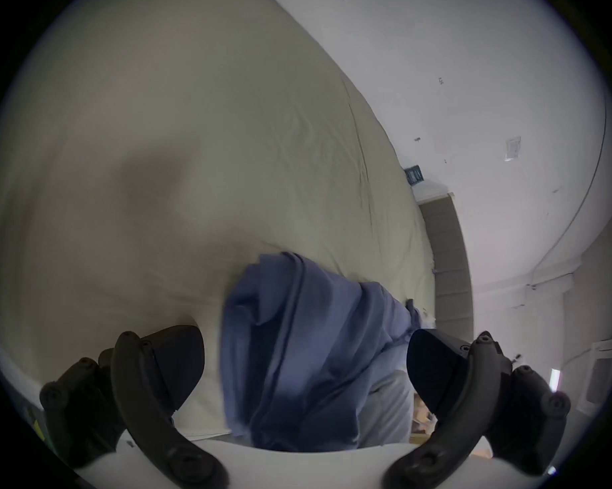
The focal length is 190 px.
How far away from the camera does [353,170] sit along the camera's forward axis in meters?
0.269

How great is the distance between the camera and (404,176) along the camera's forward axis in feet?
3.162

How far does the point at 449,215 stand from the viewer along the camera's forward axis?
1161mm

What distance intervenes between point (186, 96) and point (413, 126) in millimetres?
1248

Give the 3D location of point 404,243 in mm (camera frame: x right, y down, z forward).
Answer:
(286, -1, 502)

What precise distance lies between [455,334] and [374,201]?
1.121m

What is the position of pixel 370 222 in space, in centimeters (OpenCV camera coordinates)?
(10.2, -3.4, 28.4)

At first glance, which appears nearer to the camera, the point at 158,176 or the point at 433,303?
the point at 158,176

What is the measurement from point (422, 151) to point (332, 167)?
122.9 cm

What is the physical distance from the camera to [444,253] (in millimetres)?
1084

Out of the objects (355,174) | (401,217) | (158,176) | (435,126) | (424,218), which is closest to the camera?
(158,176)

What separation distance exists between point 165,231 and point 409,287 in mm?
573

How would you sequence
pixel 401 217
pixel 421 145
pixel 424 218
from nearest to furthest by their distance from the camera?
pixel 401 217 → pixel 421 145 → pixel 424 218

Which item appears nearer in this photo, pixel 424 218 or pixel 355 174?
pixel 355 174

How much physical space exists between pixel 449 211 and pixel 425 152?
50.2cm

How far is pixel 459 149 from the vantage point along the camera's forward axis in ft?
2.956

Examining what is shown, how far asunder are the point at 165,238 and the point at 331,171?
0.187 m

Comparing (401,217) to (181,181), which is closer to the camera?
(181,181)

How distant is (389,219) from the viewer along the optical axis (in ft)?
1.283

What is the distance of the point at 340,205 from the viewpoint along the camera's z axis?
0.213 metres

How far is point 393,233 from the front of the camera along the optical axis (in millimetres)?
403

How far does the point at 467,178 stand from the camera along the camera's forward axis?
1.090 meters

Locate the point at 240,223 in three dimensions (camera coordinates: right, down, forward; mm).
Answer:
(-38, -12, 106)
